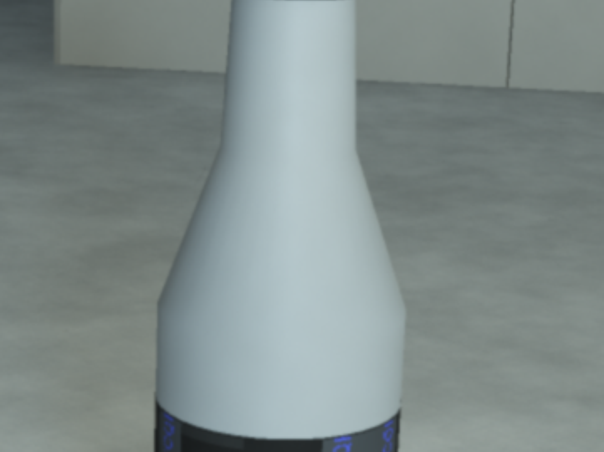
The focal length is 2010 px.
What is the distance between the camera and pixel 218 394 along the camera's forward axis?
1.517 ft

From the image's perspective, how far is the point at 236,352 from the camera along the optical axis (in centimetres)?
45.8

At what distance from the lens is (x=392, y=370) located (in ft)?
1.56

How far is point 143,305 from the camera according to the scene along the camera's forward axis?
0.96 meters

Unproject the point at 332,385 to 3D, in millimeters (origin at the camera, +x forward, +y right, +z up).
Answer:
(461, 7, -37)

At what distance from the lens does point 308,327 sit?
45.7 centimetres

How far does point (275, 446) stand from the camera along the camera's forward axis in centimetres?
46.2

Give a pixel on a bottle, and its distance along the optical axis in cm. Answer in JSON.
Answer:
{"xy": [278, 389], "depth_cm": 45.8}

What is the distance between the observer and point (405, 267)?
1043mm

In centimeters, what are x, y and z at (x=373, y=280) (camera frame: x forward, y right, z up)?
(46.8, 1.7, -1.3)

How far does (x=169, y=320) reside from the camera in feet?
1.54
